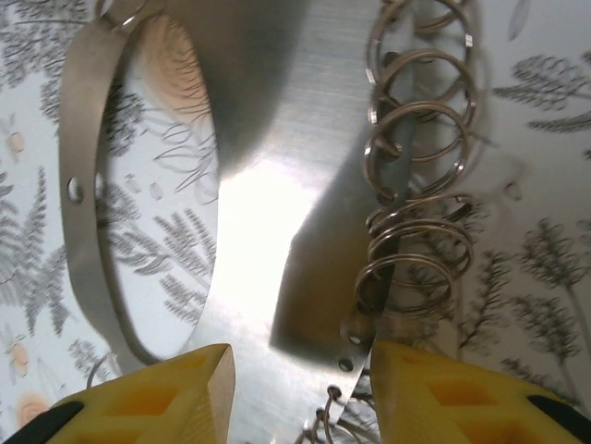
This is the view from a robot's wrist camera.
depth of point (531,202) approx. 7.9 centimeters
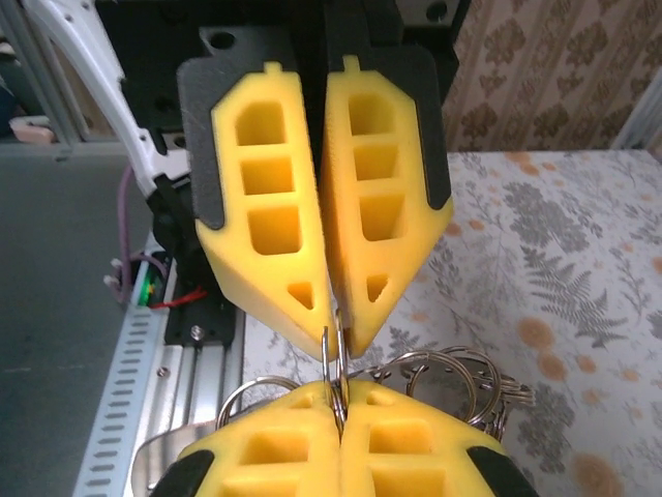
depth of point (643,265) approx. 53.0 centimeters
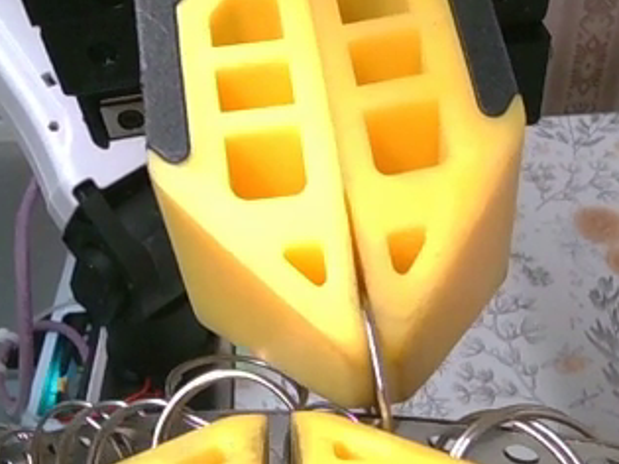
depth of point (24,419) approx. 47.4 centimeters
